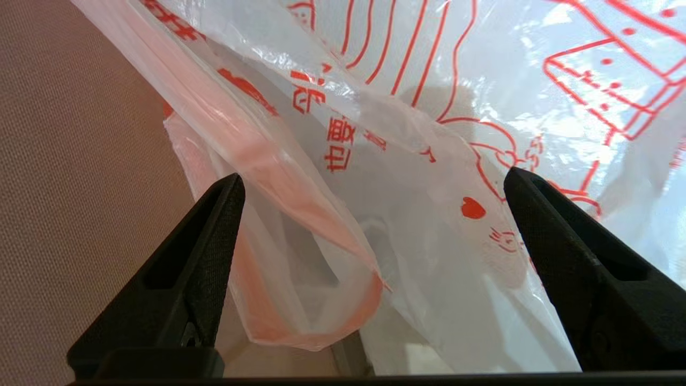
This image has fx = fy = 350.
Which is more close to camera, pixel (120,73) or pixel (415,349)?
Pixel (120,73)
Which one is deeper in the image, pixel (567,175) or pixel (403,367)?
Pixel (403,367)
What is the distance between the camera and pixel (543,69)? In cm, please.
21.8 centimetres
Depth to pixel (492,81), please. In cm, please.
22.7 centimetres
